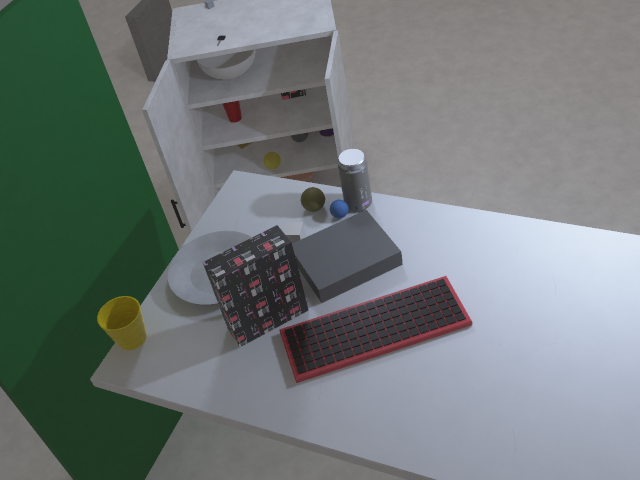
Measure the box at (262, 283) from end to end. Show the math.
True span ≈ 16.7 cm
Endpoints: (219, 305), (297, 266)
Span in the image = √((297 − 219)² + (305 − 266)²) = 87 px
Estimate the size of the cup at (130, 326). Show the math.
True span ≈ 10.8 cm
Endpoints: (108, 302), (144, 341)
Span in the image = √((144 − 108)² + (341 − 302)²) = 53 px
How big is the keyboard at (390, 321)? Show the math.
True span ≈ 35.4 cm
Endpoints: (288, 356), (459, 299)
Span in the image = √((459 − 288)² + (356 − 299)²) = 180 px
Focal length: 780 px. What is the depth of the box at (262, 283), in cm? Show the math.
Depth = focal length × true span / span in the image = 780 × 16.7 / 87 = 149.7 cm
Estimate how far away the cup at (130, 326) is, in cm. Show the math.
Depth = focal length × true span / span in the image = 780 × 10.8 / 53 = 158.9 cm
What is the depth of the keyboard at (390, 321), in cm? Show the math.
Depth = focal length × true span / span in the image = 780 × 35.4 / 180 = 153.4 cm
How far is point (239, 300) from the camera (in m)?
1.47
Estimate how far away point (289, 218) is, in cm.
179.7
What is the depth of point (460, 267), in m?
1.61
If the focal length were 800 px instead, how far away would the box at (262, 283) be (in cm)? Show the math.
Depth = focal length × true span / span in the image = 800 × 16.7 / 87 = 153.6 cm
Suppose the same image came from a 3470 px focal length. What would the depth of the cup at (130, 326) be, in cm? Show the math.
Depth = focal length × true span / span in the image = 3470 × 10.8 / 53 = 707.1 cm
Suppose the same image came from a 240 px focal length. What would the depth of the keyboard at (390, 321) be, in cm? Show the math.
Depth = focal length × true span / span in the image = 240 × 35.4 / 180 = 47.2 cm
